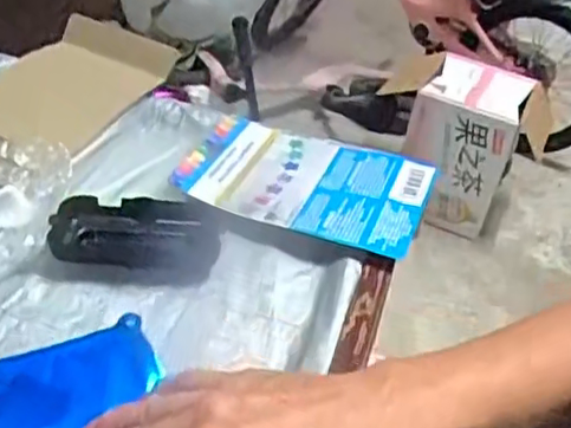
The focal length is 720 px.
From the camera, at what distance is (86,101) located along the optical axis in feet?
2.074

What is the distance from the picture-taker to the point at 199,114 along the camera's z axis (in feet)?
1.995

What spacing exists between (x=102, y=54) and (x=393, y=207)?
1.041ft

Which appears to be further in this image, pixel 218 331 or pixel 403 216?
pixel 403 216

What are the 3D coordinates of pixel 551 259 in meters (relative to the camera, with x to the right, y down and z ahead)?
(0.619, 0.106, 1.643)

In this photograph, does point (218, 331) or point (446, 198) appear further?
point (446, 198)

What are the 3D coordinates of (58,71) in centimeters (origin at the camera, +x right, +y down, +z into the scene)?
(-19.4, -12.2, 62.3)

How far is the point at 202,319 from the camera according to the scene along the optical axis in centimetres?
45.7

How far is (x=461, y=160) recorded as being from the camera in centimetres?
150.5

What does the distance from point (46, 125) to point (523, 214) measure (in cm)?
135.7

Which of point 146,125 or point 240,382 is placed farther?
point 146,125

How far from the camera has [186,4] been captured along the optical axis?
190.8 centimetres

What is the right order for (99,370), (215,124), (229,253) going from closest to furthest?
1. (99,370)
2. (229,253)
3. (215,124)

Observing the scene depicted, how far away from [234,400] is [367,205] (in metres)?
0.225

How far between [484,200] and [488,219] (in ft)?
0.359

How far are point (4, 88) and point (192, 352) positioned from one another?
1.015ft

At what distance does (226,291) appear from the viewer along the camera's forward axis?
479 millimetres

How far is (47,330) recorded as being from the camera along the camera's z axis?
0.442 meters

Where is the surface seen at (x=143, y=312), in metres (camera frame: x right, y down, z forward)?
(-0.089, 0.062, 0.454)

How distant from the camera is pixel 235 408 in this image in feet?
1.078

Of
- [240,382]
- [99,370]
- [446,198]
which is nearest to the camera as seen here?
[240,382]

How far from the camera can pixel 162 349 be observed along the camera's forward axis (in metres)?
0.436

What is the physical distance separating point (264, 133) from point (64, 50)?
0.194 meters
